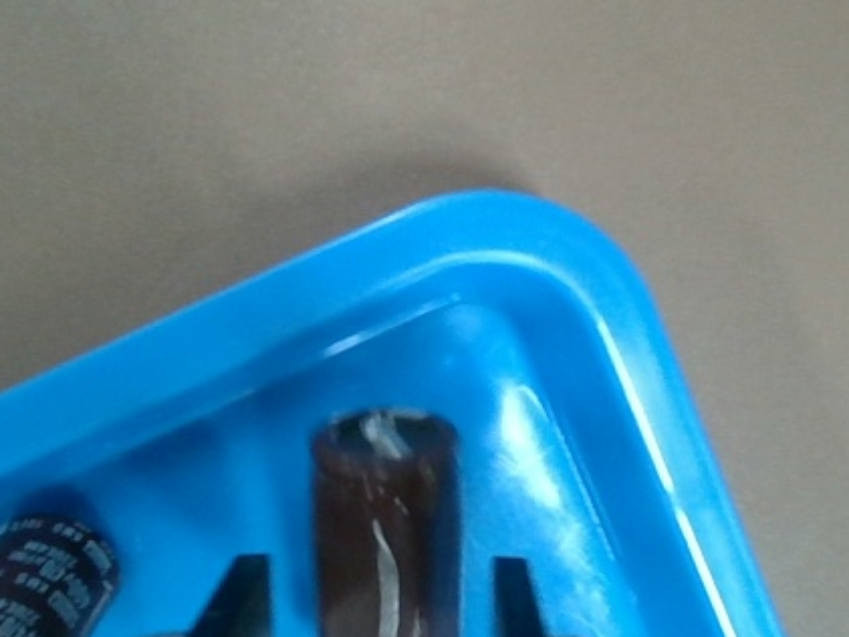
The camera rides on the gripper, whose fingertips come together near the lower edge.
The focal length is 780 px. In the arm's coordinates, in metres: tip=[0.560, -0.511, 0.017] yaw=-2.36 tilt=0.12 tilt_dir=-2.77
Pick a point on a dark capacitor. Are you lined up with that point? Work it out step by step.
Dark capacitor: at (382, 569)
Spot straight below the gripper: (378, 626)
Error right in the picture ≈ 0.001 m
Error up in the picture ≈ 0.023 m
Picture right, in the arm's axes = (cos(yaw), sin(yaw)) = (cos(-2.36), sin(-2.36)) = (-0.710, -0.704)
Picture up, in the arm's axes = (-sin(yaw), cos(yaw)) = (0.704, -0.710)
Move = error right × picture right + error up × picture up = 0.001 × (-0.710, -0.704) + 0.023 × (0.704, -0.710) = (0.015, -0.017) m
New position = tip + move = (0.560, -0.511) + (0.015, -0.017) = (0.575, -0.528) m
Distance to move = √(0.015² + (-0.017)²) = 0.023 m
Lined up (within 0.02 m)? 0.023 ≥ 0.02, so no
